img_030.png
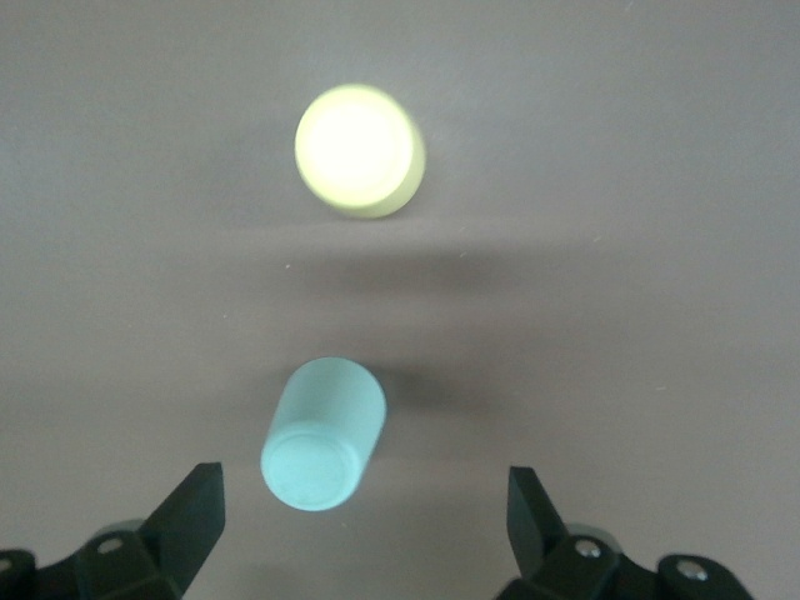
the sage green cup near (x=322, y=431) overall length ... 10.2 cm
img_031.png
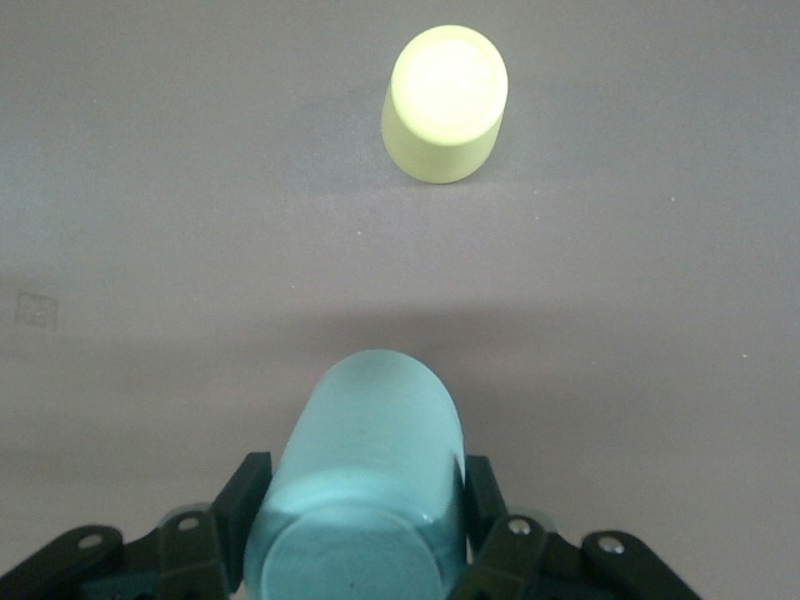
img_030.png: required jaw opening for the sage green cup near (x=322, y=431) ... 6.4 cm
